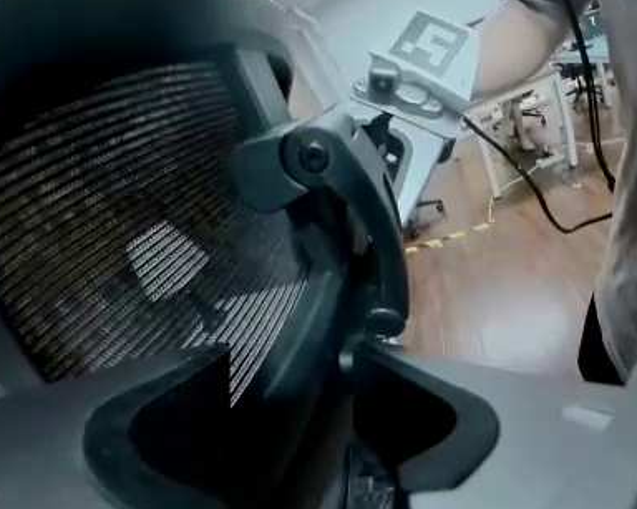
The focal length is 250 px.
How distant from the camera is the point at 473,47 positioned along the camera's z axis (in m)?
0.163

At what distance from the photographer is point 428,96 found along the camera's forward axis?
7.20 inches

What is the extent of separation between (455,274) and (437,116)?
52.58 inches

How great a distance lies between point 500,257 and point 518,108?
1739 mm

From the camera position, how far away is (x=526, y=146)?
1.748 m

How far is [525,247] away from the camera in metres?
1.153

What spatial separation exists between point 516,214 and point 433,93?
1646 millimetres

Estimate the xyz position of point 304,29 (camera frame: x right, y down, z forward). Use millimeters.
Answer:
(-117, -2532, 2134)

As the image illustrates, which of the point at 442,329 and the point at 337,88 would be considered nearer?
the point at 442,329

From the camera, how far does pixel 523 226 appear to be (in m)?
1.259

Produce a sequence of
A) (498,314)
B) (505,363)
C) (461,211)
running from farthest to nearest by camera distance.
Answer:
1. (461,211)
2. (498,314)
3. (505,363)

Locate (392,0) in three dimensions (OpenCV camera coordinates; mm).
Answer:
(903, -2786, 1902)

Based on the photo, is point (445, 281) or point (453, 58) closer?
point (453, 58)

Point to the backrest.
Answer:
(97,213)

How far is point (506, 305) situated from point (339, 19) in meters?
3.145

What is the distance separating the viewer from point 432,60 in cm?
16.8

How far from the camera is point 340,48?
90.65 inches

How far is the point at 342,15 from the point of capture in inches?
81.21
